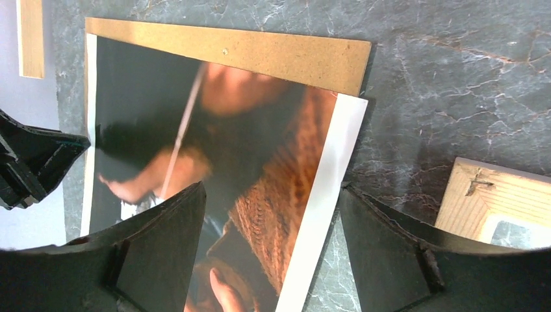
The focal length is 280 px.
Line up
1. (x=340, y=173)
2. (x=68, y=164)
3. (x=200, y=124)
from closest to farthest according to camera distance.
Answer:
1. (x=340, y=173)
2. (x=200, y=124)
3. (x=68, y=164)

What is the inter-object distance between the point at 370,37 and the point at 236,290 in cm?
18.9

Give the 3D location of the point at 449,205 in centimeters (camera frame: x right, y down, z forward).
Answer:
(6.8, 1.9, 10.8)

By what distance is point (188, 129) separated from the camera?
0.223 m

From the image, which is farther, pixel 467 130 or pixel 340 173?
pixel 340 173

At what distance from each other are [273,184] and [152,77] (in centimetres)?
15.2

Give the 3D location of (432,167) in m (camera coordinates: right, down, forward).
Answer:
(0.073, 0.005, 0.129)

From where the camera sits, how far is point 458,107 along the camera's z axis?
12.1 centimetres

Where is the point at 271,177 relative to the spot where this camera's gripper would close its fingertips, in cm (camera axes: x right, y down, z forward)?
(0.0, -0.4, 3.1)

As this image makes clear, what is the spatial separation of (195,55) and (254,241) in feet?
0.468

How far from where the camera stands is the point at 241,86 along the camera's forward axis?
18.8cm

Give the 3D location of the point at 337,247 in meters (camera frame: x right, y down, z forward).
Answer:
(0.036, 0.051, 0.159)

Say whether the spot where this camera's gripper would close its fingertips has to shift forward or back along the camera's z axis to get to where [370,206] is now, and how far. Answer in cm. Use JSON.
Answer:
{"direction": "back", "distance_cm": 4.4}

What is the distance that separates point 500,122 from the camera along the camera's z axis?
0.114 metres

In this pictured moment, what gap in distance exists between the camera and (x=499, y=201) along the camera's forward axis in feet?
0.328

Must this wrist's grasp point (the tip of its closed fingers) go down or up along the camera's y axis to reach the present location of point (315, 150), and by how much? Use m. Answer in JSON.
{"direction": "up", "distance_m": 0.020}

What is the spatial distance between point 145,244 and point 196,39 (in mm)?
172

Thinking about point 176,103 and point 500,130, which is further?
point 176,103

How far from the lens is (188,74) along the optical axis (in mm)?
218

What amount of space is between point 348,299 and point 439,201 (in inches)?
2.96

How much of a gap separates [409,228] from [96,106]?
0.334 m

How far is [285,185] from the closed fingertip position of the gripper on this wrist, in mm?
27

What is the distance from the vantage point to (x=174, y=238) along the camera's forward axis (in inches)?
4.06

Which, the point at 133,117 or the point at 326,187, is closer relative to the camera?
the point at 326,187

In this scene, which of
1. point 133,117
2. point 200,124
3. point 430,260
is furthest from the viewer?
point 133,117

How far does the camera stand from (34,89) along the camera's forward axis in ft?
1.366

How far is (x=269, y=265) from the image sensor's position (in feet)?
0.615
